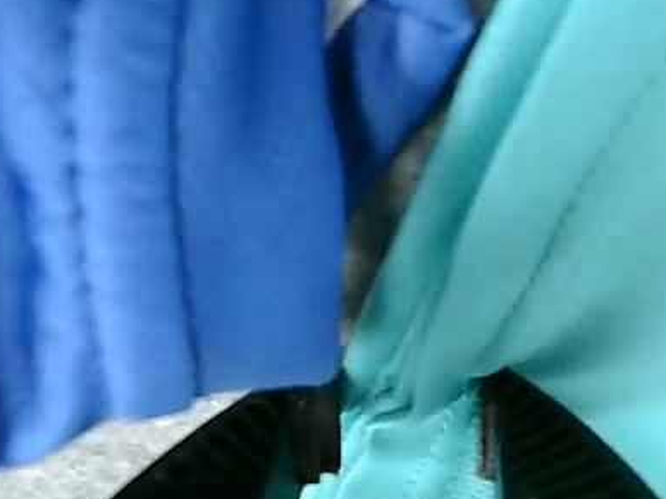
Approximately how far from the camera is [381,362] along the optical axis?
0.122 meters

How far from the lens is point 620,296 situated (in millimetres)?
113

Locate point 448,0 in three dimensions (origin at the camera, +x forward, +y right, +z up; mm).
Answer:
(86, 13, 27)

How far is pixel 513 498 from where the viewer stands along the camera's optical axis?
0.093 meters

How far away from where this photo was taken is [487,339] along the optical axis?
11.6 cm

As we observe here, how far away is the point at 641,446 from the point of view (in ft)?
0.419

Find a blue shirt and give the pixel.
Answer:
(97,143)

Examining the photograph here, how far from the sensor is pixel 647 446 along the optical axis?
0.128 meters

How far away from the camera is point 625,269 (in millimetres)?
109

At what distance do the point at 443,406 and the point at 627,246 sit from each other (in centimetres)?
3.9

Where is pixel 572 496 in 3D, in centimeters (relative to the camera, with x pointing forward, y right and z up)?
(9.3, 2.9, -3.0)

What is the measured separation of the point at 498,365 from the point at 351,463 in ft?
0.108

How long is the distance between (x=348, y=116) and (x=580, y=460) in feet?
0.173

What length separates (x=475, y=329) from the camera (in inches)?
4.51
